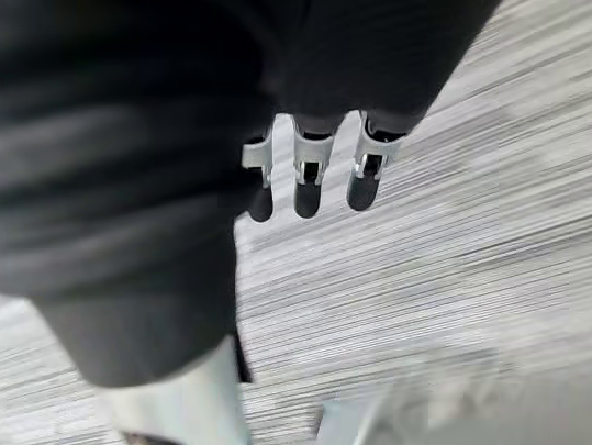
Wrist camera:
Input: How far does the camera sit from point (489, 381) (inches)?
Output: It's roughly 17.8 in from the lens.
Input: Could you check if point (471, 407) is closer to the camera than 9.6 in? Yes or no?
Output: No.
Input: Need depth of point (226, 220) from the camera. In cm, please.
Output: It's 6.4 cm away.
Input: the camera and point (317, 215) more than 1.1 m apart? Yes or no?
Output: No.
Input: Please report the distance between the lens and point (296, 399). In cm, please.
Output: It's roughly 52.3 cm from the lens.
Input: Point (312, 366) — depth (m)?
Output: Close to 0.533 m.
